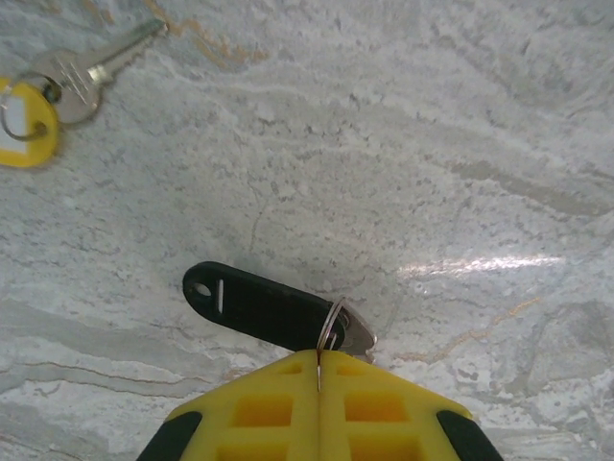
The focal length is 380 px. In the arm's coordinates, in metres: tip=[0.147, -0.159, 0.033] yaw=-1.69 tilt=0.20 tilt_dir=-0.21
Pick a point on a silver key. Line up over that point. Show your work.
Silver key: pixel (359, 336)
Where the gripper would land: (316, 340)
Offset right in the image ≈ 0.013 m
Offset up in the image ≈ -0.002 m
Image right, in the arm's axes = (cos(yaw), sin(yaw)) = (cos(-1.69), sin(-1.69)) = (-0.119, -0.993)
Image up, in the arm's axes = (-sin(yaw), cos(yaw)) = (0.993, -0.119)
Move = offset right × image right + offset up × image up = 0.013 × (-0.119, -0.993) + (-0.002) × (0.993, -0.119) = (-0.004, -0.013) m
New position = tip + move = (0.147, -0.159) + (-0.004, -0.013) = (0.143, -0.172) m
Length of the move = √((-0.004)² + (-0.013)²) = 0.014 m
Lined up before moving (within 0.02 m)? 0.014 < 0.02, so yes
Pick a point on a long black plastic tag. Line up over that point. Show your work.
Long black plastic tag: pixel (254, 307)
Where the gripper would land: (316, 340)
Offset right in the image ≈ -0.017 m
Offset up in the image ≈ 0.009 m
Image right, in the arm's axes = (cos(yaw), sin(yaw)) = (cos(-1.69), sin(-1.69)) = (-0.119, -0.993)
Image up, in the arm's axes = (-sin(yaw), cos(yaw)) = (0.993, -0.119)
Move = offset right × image right + offset up × image up = -0.017 × (-0.119, -0.993) + 0.009 × (0.993, -0.119) = (0.011, 0.016) m
New position = tip + move = (0.147, -0.159) + (0.011, 0.016) = (0.158, -0.143) m
Length of the move = √(0.011² + 0.016²) = 0.019 m
Lined up before moving (within 0.02 m)? 0.019 < 0.02, so yes
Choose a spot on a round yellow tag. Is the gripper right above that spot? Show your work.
Round yellow tag: pixel (24, 130)
Where the gripper would land: (316, 340)
Offset right in the image ≈ -0.075 m
Offset up in the image ≈ 0.060 m
Image right, in the arm's axes = (cos(yaw), sin(yaw)) = (cos(-1.69), sin(-1.69)) = (-0.119, -0.993)
Image up, in the arm's axes = (-sin(yaw), cos(yaw)) = (0.993, -0.119)
Move = offset right × image right + offset up × image up = -0.075 × (-0.119, -0.993) + 0.060 × (0.993, -0.119) = (0.069, 0.067) m
New position = tip + move = (0.147, -0.159) + (0.069, 0.067) = (0.216, -0.092) m
Length of the move = √(0.069² + 0.067²) = 0.096 m
Lined up (within 0.02 m)? 0.096 ≥ 0.02, so no
